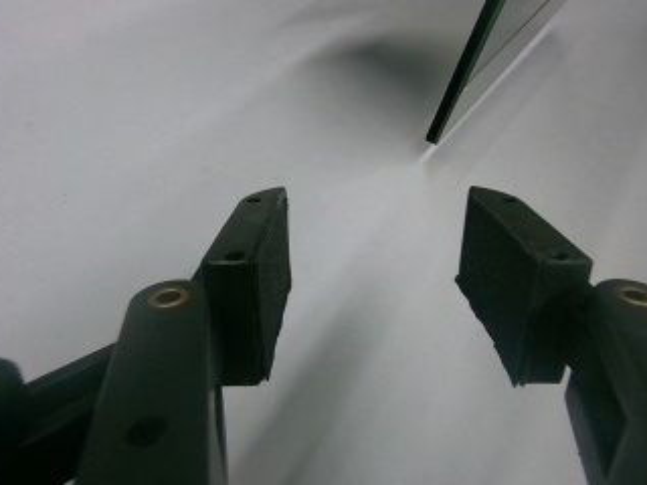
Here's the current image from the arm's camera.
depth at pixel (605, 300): 6.9 centimeters
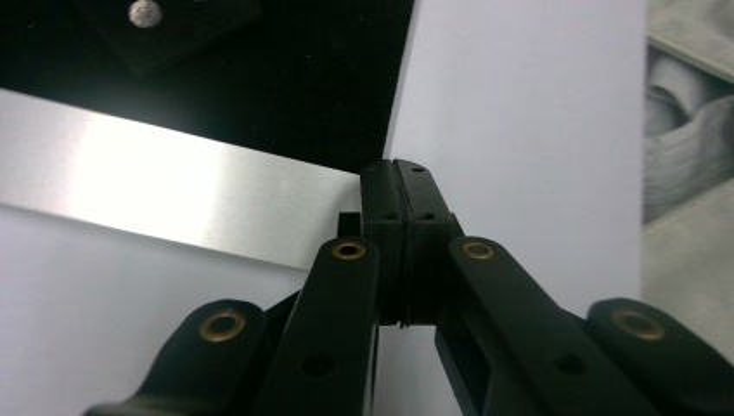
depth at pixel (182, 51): 10.2 centimeters
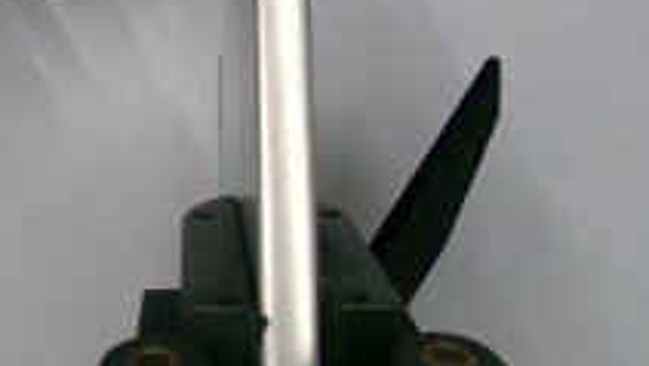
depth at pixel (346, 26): 28.0 centimeters
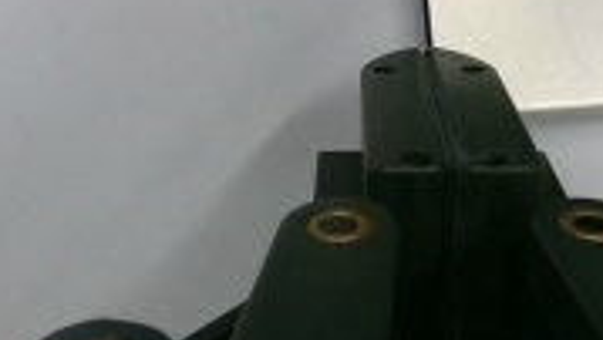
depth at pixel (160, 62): 11.8 centimeters
